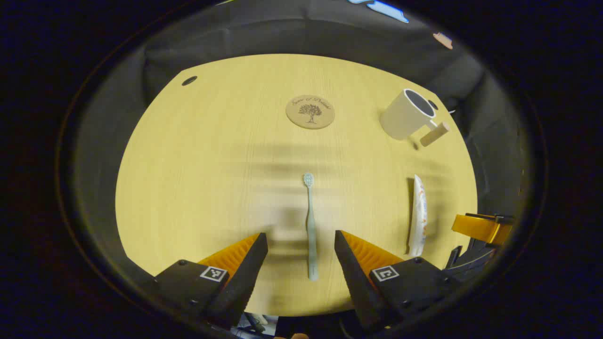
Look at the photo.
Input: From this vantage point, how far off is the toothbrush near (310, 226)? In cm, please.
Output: 19 centimeters
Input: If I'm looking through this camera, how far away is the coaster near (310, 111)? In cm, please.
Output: 24 centimeters
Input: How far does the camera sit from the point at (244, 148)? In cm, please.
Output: 22 centimeters
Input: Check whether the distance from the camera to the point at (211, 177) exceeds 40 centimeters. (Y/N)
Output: N
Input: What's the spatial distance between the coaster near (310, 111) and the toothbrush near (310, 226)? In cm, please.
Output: 21 centimeters
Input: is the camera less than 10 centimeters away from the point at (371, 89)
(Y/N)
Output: N
